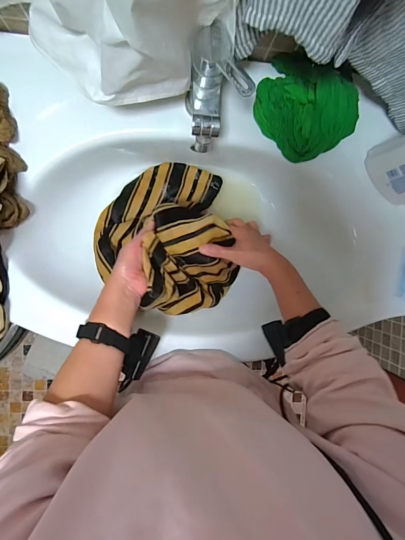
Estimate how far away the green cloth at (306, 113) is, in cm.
49.9
